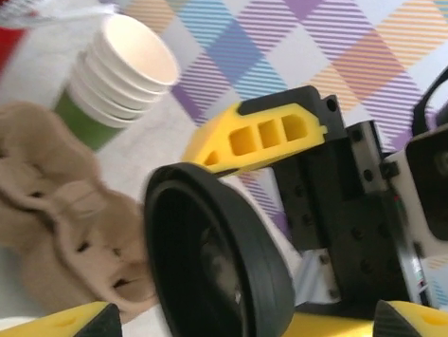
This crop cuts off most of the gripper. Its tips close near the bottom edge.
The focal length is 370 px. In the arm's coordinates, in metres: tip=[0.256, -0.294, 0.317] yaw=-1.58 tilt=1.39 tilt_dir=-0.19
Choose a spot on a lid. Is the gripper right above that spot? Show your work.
Lid: pixel (217, 284)
Where the gripper would land: below the image
Gap right in the image ≈ 0.016 m
Gap up in the image ≈ 0.034 m
Image right, in the arm's axes = (cos(yaw), sin(yaw)) = (cos(-1.58), sin(-1.58)) = (-0.009, -1.000)
Image up, in the arm's axes = (-sin(yaw), cos(yaw)) = (1.000, -0.009)
Move = gap right × image right + gap up × image up = 0.016 × (-0.009, -1.000) + 0.034 × (1.000, -0.009) = (0.034, -0.016) m
Target = tip + move = (0.256, -0.294) + (0.034, -0.016) = (0.290, -0.310) m
Distance to move = √(0.034² + (-0.016)²) = 0.038 m
Lined up (within 0.02 m)? 0.038 ≥ 0.02, so no
